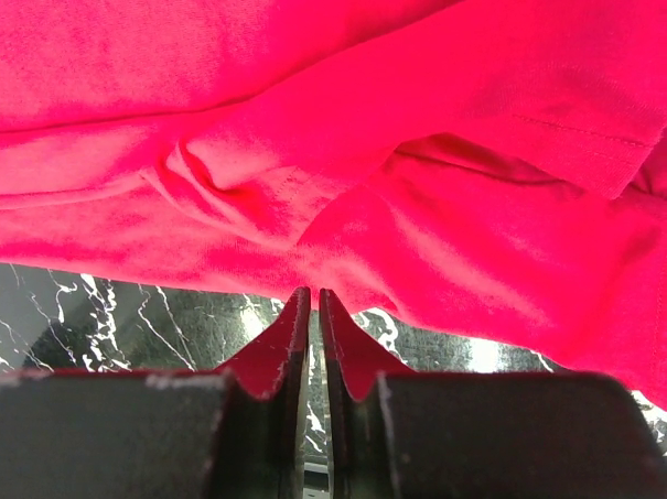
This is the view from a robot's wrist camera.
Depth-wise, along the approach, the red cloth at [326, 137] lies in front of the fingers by 0.046 metres.
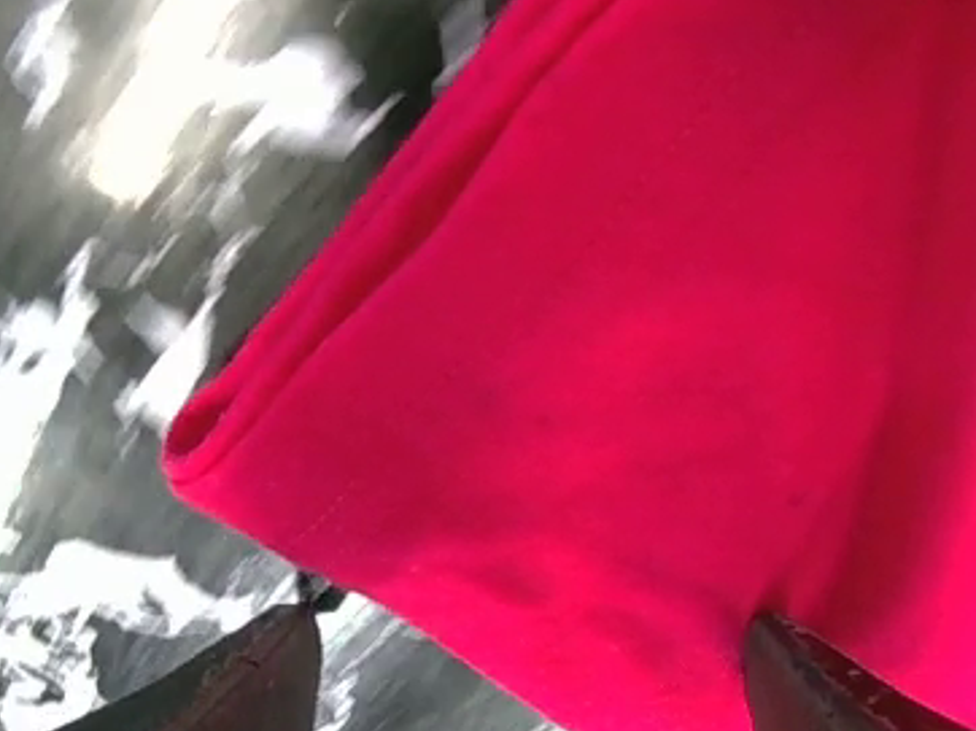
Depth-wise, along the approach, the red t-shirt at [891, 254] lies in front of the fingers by 0.013 metres.
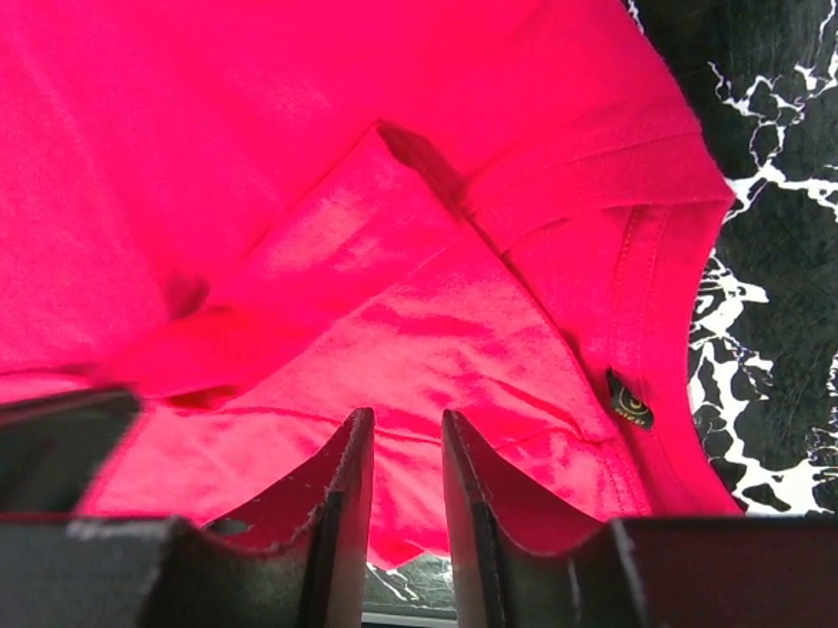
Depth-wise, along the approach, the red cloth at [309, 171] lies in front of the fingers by 0.084 metres.
